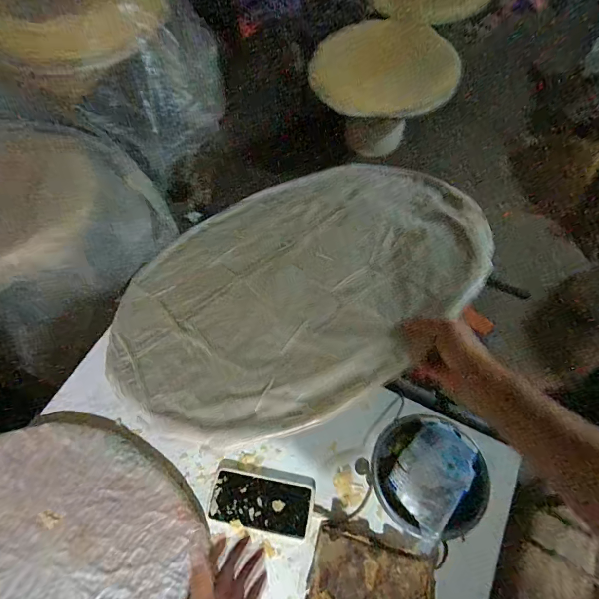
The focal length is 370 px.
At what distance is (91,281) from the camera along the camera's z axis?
129.7cm

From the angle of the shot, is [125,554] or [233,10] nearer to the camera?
[125,554]

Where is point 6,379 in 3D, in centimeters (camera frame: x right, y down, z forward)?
(-101.4, 27.5, 127.9)

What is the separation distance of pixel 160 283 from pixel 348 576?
603mm

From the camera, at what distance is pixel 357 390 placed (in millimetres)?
430

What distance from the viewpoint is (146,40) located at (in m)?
1.306

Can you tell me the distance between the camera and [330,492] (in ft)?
1.975

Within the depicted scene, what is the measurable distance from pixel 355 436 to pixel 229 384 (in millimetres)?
264

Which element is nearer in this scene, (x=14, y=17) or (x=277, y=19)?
(x=14, y=17)

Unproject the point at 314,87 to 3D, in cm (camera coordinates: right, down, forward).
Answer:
(6.7, -94.7, 165.3)

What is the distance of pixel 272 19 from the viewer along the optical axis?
1488mm

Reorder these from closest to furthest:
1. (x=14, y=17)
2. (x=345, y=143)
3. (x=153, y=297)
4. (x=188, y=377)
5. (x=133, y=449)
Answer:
1. (x=188, y=377)
2. (x=133, y=449)
3. (x=153, y=297)
4. (x=14, y=17)
5. (x=345, y=143)

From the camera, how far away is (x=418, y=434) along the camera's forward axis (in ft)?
1.908

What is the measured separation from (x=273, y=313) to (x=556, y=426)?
37.6 centimetres

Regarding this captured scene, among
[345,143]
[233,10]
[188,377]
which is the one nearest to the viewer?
[188,377]

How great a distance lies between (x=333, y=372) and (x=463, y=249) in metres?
0.267

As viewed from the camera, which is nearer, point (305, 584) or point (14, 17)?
point (305, 584)

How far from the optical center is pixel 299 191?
901mm

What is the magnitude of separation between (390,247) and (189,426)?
394mm

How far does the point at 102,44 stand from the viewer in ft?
4.165

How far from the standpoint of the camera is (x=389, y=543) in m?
0.561

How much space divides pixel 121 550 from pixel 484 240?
28.33 inches

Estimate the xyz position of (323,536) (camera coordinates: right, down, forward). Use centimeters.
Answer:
(3.7, 36.6, 57.1)
